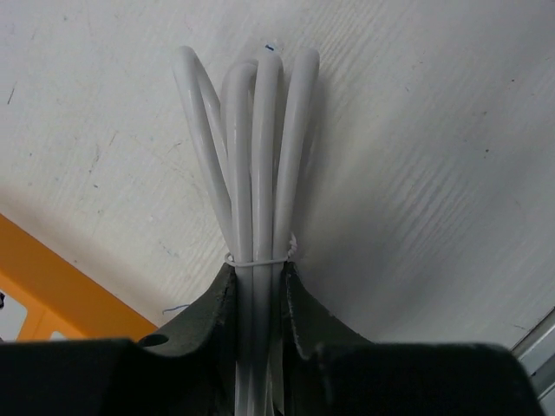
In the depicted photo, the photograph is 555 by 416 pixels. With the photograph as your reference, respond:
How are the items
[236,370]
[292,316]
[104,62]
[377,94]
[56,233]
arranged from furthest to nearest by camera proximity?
[56,233]
[104,62]
[377,94]
[236,370]
[292,316]

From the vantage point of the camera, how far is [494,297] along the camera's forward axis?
146 millimetres

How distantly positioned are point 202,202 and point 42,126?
0.319 ft

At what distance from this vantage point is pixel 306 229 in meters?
0.16

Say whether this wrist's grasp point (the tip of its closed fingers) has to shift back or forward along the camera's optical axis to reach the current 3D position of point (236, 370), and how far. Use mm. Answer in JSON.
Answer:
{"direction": "back", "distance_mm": 28}

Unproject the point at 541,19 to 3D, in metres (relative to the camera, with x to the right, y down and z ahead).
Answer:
(0.097, -0.072, 0.125)

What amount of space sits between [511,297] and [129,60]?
20.5 cm

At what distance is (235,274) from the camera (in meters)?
0.12

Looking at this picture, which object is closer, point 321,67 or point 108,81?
point 321,67

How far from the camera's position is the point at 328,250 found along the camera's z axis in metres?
0.16

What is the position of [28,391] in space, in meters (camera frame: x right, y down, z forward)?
(-0.023, 0.016, 0.031)

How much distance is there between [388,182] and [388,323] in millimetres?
66

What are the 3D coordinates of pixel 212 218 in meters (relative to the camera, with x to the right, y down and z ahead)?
(-0.034, 0.004, 0.166)

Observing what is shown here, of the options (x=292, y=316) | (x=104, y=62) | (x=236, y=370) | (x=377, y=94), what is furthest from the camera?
(x=104, y=62)

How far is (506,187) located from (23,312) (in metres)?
0.22

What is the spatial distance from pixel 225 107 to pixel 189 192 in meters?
0.06

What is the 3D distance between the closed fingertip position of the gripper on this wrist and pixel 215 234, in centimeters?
3.4

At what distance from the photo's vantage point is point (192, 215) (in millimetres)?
168

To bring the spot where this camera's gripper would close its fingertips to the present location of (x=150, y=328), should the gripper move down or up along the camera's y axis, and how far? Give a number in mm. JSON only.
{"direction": "down", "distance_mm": 38}

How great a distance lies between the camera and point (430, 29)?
13.3 cm

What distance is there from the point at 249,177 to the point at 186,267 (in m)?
0.08

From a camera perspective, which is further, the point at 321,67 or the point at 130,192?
the point at 130,192

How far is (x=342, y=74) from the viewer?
143 millimetres

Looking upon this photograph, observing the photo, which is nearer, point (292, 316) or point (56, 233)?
point (292, 316)

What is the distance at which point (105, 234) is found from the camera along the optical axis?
180 millimetres

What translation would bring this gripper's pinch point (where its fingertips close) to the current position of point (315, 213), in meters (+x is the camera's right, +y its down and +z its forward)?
(0.023, -0.023, 0.007)

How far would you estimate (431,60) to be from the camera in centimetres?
13.5
